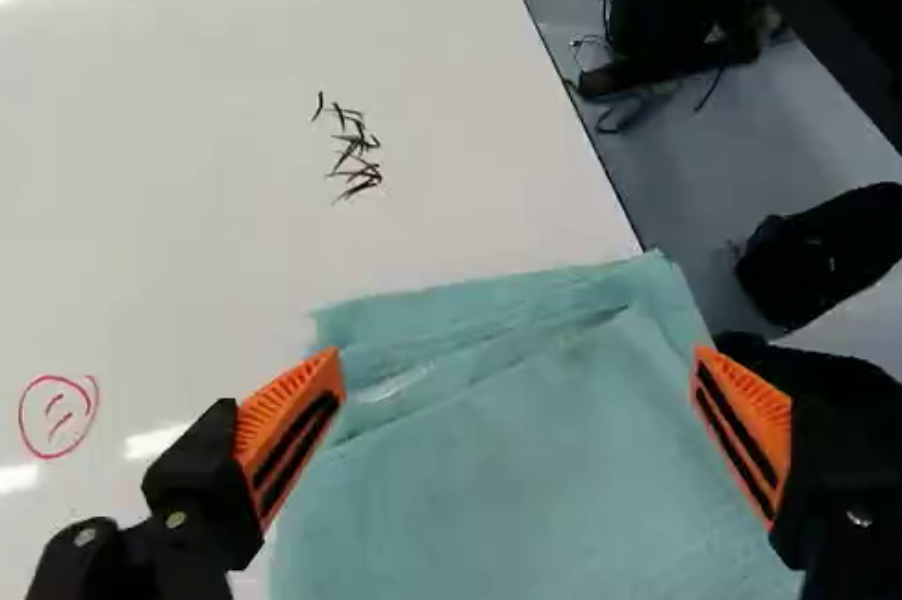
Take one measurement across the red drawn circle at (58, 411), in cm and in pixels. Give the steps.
True size ≈ 4.8 cm
Edge pixels: (58, 375), (58, 458)
Size in the image = 458 − 375 = 83 px
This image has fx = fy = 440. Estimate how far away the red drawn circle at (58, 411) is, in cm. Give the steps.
Distance = focal length × true size ÷ size in the image = 440 × 4.8 ÷ 83 = 25.4 cm
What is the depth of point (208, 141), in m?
0.330
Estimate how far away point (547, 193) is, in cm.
31.1
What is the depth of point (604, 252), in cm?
29.1
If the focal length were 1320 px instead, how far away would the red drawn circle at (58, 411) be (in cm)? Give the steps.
Distance = focal length × true size ÷ size in the image = 1320 × 4.8 ÷ 83 = 76.3 cm
